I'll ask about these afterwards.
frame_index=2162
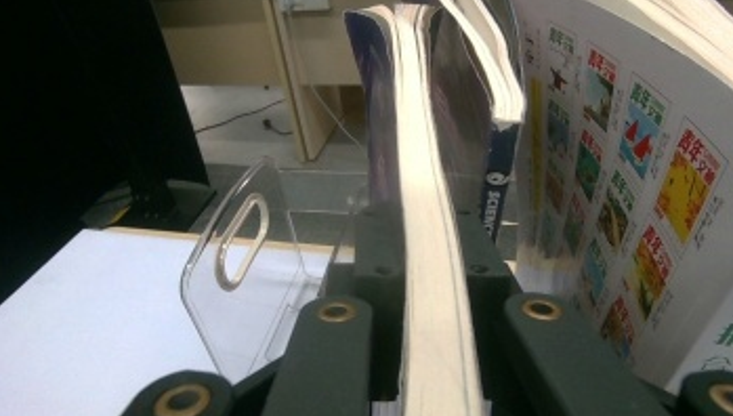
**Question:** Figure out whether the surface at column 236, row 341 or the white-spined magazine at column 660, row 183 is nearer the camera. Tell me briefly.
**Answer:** the white-spined magazine at column 660, row 183

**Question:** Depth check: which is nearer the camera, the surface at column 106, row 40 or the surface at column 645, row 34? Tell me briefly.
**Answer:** Looks like the surface at column 645, row 34.

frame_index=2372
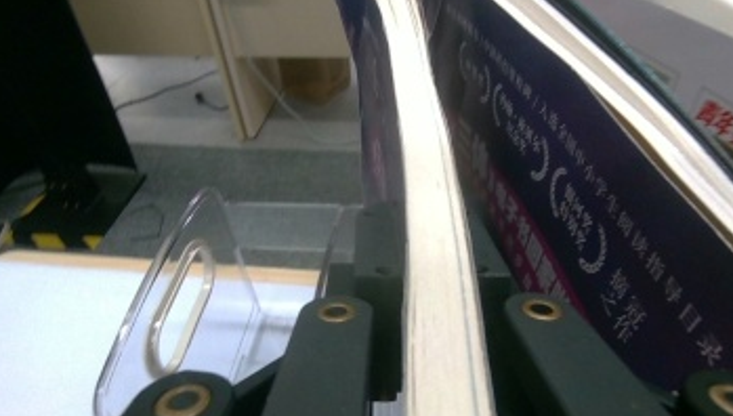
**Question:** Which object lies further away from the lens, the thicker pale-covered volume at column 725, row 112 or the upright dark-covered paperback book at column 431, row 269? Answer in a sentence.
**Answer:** The thicker pale-covered volume sits farther back.

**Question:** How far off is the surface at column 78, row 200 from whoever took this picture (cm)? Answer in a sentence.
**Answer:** It's about 146.1 cm away.

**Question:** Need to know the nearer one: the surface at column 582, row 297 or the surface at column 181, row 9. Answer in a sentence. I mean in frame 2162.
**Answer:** The surface at column 582, row 297 is closer to the camera.

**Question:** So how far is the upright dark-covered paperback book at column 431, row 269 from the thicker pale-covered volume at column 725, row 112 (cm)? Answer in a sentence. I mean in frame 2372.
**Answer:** I get 9.8 cm.

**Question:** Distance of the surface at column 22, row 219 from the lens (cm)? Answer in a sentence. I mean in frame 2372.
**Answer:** The surface at column 22, row 219 sits about 140.6 cm away.

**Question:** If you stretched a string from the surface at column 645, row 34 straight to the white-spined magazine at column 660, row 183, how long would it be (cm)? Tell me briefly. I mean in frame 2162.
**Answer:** Approximately 4.9 cm.

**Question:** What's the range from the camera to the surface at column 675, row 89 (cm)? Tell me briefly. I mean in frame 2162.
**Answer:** Roughly 13.4 cm from the viewpoint.

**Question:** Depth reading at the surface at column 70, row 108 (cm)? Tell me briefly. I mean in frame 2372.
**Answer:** Depth: 130.3 cm.

